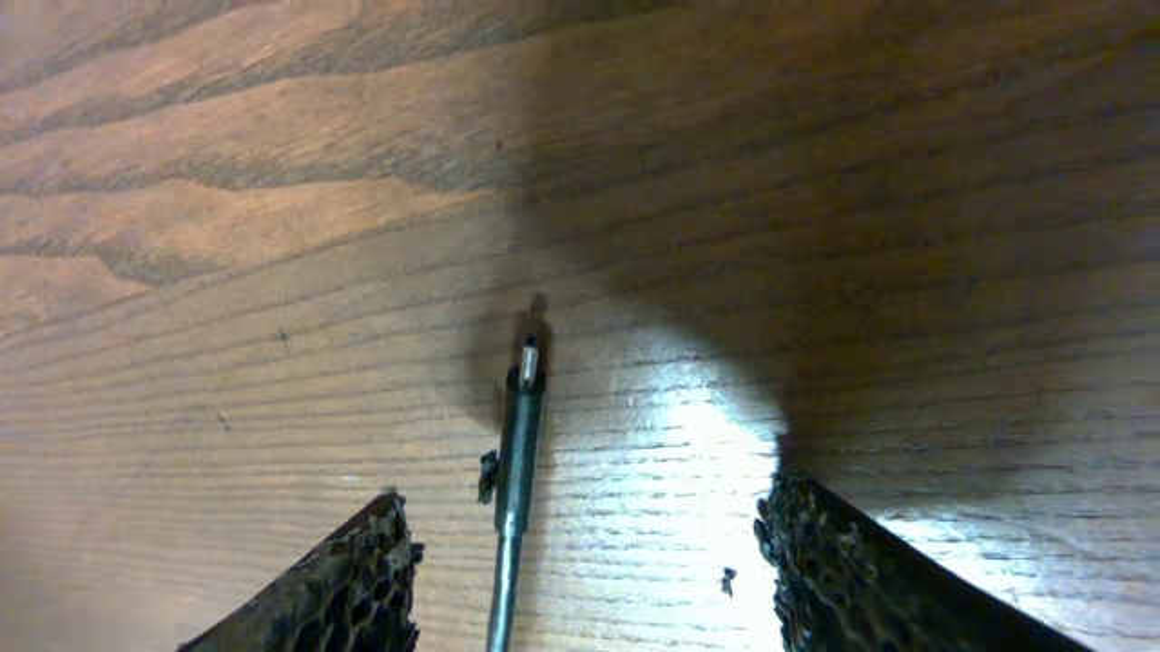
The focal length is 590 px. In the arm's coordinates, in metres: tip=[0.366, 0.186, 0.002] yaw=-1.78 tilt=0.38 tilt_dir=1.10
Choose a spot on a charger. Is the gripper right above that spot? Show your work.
Charger: pixel (517, 473)
Where the gripper would land: (604, 487)
Gap right in the picture ≈ -0.015 m
Gap up in the picture ≈ 0.003 m
Picture right, in the arm's axes = (cos(yaw), sin(yaw)) = (cos(-1.78), sin(-1.78)) = (-0.208, -0.978)
Picture up, in the arm's axes = (-sin(yaw), cos(yaw)) = (0.978, -0.208)
Move = gap right · picture right + gap up · picture up = -0.015 · (-0.208, -0.978) + 0.003 · (0.978, -0.208) = (0.006, 0.014) m
Target = tip + move = (0.366, 0.186) + (0.006, 0.014) = (0.372, 0.200) m
Length of the move = √(0.006² + 0.014²) = 0.015 m
Lined up (within 0.02 m)? 0.015 < 0.02, so yes
